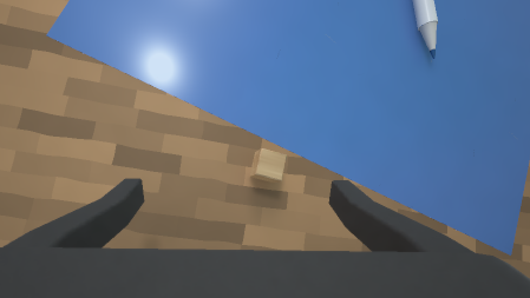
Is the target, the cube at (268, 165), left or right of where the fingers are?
The cube at (268, 165)? right.
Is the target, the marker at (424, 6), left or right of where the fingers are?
The marker at (424, 6)? right.
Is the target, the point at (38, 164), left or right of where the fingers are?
The point at (38, 164)? left.
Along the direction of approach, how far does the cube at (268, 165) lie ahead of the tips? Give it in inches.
1.8in from the fingertips.
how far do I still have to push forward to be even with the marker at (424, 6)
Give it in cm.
Estimated 14.4cm.
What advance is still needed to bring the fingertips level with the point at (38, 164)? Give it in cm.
Still 3.8cm.
